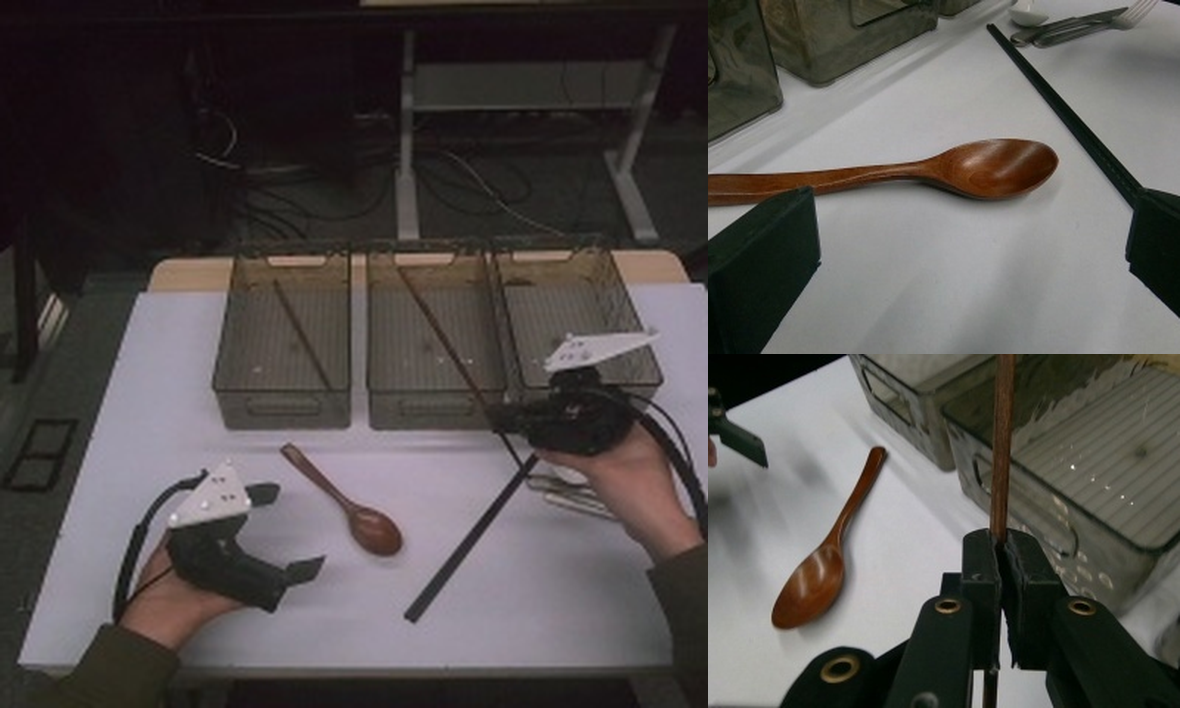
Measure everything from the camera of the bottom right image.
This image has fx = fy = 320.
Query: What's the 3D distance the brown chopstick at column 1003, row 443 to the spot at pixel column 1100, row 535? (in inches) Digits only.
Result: 3.1
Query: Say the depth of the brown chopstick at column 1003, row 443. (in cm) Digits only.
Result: 8.3
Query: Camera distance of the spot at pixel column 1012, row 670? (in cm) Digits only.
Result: 17.5
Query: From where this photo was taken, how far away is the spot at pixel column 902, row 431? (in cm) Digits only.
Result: 31.2
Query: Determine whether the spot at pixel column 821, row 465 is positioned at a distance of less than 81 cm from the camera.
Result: Yes
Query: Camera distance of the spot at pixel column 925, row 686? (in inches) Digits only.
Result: 1.9
